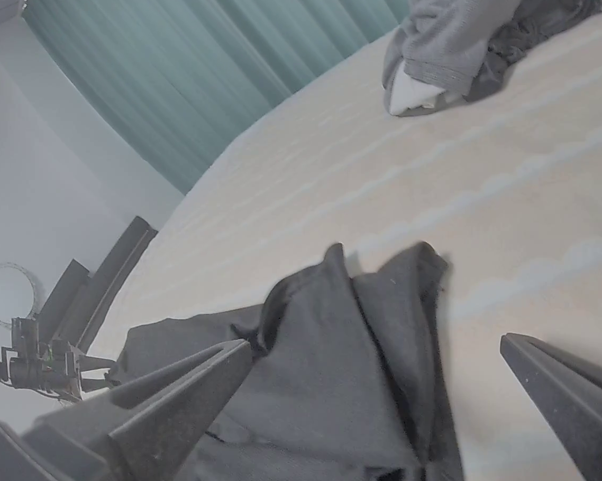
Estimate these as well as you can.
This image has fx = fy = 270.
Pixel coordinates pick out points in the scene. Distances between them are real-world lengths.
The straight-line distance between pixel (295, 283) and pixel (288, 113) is 86.7 centimetres.
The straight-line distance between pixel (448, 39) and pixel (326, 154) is 24.3 centimetres.
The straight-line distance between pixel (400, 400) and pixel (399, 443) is 2.3 centimetres.
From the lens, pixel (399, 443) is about 10.5 centimetres away.
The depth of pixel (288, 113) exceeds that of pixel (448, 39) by 75.0 centimetres.
